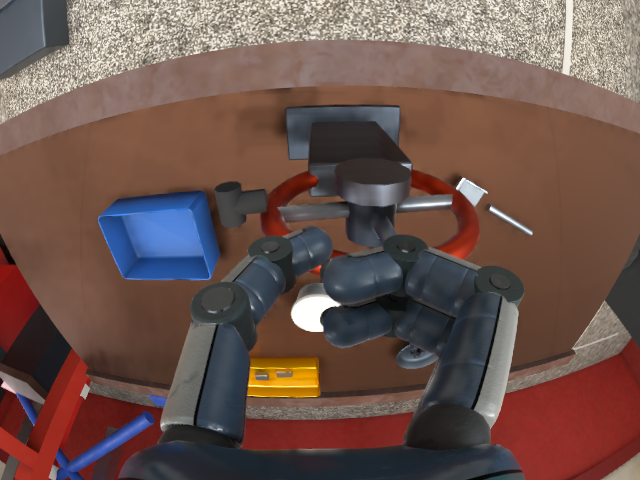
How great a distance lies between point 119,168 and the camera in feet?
1.38

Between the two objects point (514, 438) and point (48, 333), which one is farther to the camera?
point (514, 438)

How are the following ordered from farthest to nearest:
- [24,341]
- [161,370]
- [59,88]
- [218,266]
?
[59,88] → [24,341] → [161,370] → [218,266]

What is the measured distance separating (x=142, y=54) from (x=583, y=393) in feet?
16.55

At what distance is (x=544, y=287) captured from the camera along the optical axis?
0.59 metres

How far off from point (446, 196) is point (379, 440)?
3.07 m

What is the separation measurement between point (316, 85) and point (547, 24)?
1.43m

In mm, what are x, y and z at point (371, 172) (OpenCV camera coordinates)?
(33, -44, 193)

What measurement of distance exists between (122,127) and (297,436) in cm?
304.8

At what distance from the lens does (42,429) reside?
22.56 inches

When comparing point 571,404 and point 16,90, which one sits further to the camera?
point 571,404

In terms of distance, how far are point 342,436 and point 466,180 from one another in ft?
9.66

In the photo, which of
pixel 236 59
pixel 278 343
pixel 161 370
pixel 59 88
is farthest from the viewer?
pixel 59 88

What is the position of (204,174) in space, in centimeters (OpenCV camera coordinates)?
(-17.5, -9.9, 43.4)

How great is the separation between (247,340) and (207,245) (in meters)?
0.40

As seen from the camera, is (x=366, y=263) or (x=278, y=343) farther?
(x=278, y=343)

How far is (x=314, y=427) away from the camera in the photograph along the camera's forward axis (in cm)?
266.4

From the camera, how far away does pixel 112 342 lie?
683 mm

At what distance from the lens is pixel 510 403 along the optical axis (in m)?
2.61

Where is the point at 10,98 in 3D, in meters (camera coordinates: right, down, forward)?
(-1.763, -0.806, 0.955)

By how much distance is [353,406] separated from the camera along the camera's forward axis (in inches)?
101.38

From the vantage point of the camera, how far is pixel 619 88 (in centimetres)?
98.1

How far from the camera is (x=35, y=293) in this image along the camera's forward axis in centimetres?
58.9
